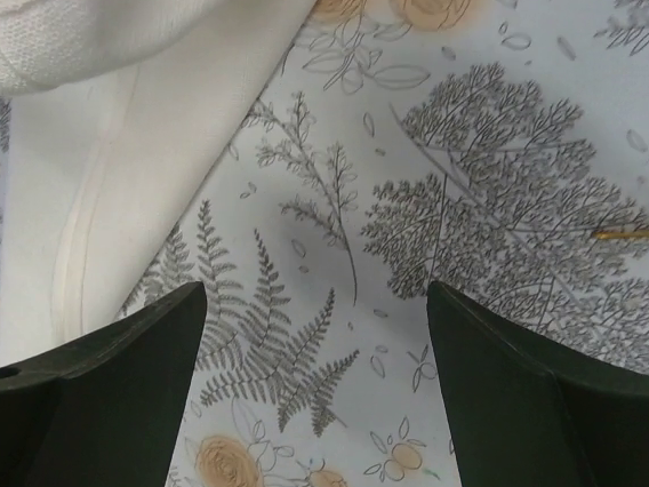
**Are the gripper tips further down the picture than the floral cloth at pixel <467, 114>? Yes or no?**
Yes.

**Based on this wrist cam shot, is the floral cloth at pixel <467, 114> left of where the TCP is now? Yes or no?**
no

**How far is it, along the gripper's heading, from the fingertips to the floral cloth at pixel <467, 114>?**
Estimated 5.3cm.

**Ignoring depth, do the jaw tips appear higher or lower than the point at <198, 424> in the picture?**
The jaw tips are higher in the picture.

